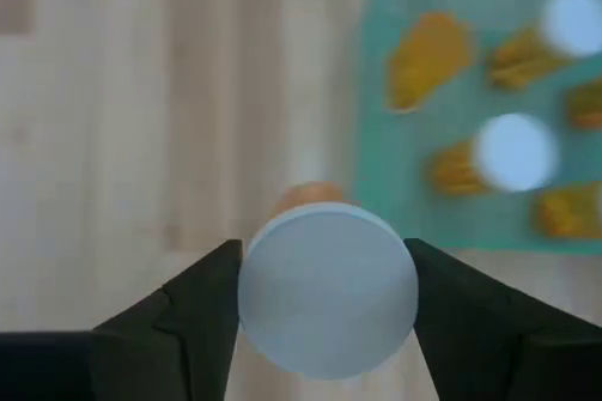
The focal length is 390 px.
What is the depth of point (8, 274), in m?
0.234
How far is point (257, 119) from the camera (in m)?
0.273
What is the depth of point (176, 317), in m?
0.064
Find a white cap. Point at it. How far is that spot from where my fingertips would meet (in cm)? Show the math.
Where the fingertips would meet: at (322, 254), depth ≈ 10.9 cm
White cap: at (328, 275), depth ≈ 10.1 cm
Forward = object depth − fingertip depth = 10.1 − 10.9 = -0.8 cm
Right of the fingertips ≈ 0.1 cm
Down from the fingertips ≈ 0.4 cm
Distance = √(forward² + right² + down²) = √((-0.8)² + 0.1² + 0.4²) = 0.9 cm
